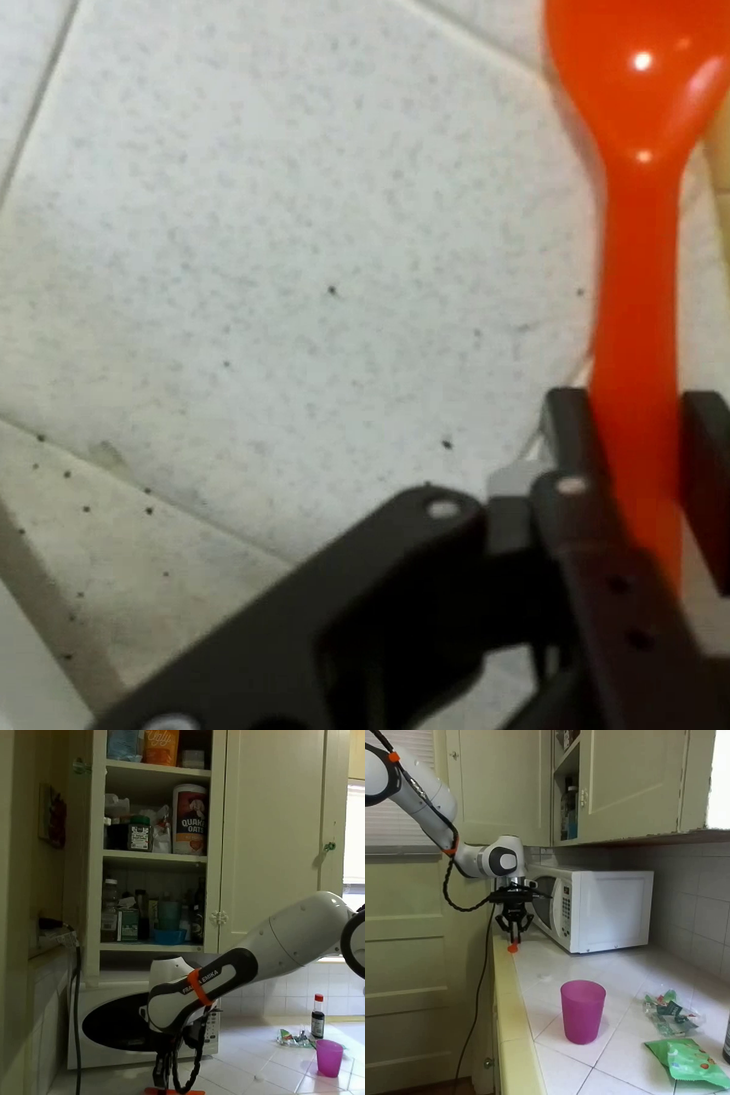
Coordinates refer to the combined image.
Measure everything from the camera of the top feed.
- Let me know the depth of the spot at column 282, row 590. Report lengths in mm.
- Depth: 107 mm.
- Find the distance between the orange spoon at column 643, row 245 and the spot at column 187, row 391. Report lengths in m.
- About 0.093 m apart.
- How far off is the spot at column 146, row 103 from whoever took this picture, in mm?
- It's 163 mm away.
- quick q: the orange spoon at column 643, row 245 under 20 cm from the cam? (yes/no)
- Yes
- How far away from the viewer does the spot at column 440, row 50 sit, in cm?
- 15.1 cm or so.
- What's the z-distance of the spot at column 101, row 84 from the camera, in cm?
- Maybe 16.3 cm.
